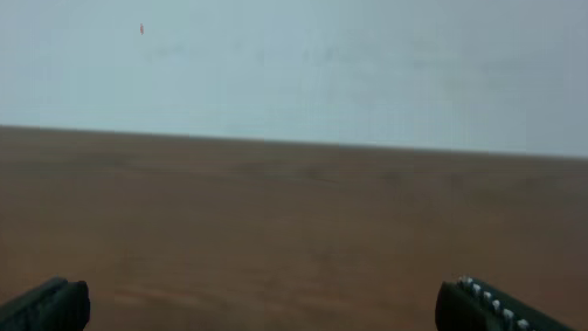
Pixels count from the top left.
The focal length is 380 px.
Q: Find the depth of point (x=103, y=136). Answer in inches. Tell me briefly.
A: Point (x=103, y=136) sits 23.5 in from the camera.
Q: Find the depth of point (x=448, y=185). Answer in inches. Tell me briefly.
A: Point (x=448, y=185) sits 21.6 in from the camera.
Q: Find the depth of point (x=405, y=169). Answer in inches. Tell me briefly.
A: Point (x=405, y=169) sits 22.9 in from the camera.
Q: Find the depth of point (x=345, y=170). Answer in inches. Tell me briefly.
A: Point (x=345, y=170) sits 22.1 in from the camera.
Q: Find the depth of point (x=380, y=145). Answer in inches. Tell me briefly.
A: Point (x=380, y=145) sits 25.2 in from the camera.
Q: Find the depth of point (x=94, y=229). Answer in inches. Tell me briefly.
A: Point (x=94, y=229) sits 15.4 in from the camera.
